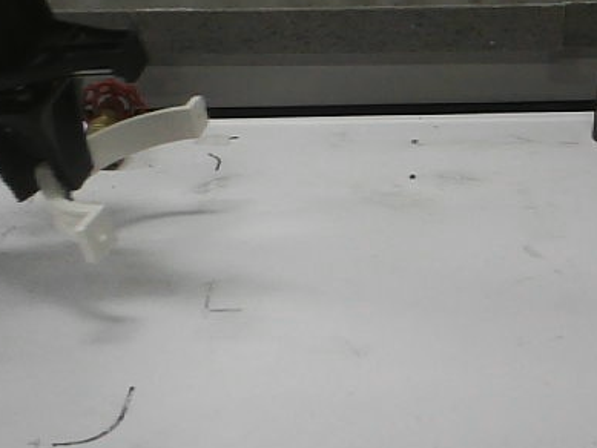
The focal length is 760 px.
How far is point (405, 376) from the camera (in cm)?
35.4
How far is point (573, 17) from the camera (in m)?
0.62
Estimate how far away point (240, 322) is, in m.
0.39
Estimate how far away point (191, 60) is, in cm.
63.5
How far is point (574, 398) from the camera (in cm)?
34.0
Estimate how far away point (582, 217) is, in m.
0.49
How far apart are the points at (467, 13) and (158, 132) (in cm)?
27.9
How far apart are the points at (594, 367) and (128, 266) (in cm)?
26.6
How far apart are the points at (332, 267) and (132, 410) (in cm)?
14.4
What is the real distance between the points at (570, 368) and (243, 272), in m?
0.19
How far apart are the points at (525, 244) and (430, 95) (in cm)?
23.7
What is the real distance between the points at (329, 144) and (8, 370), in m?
0.31
